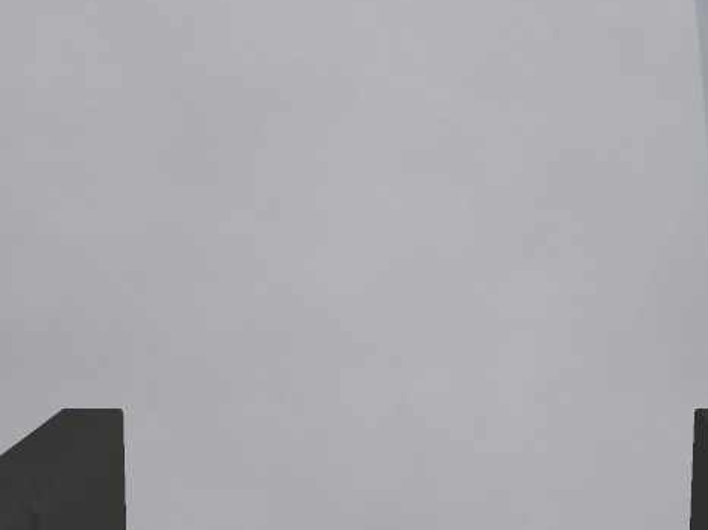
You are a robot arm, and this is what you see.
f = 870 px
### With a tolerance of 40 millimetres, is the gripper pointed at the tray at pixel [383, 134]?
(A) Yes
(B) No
B

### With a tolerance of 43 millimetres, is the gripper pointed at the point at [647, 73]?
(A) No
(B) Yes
A

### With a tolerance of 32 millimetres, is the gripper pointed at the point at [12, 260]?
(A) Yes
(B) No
B

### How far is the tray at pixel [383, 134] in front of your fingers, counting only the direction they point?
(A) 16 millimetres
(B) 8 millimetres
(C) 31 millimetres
C

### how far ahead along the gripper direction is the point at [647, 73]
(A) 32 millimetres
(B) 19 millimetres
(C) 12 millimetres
A

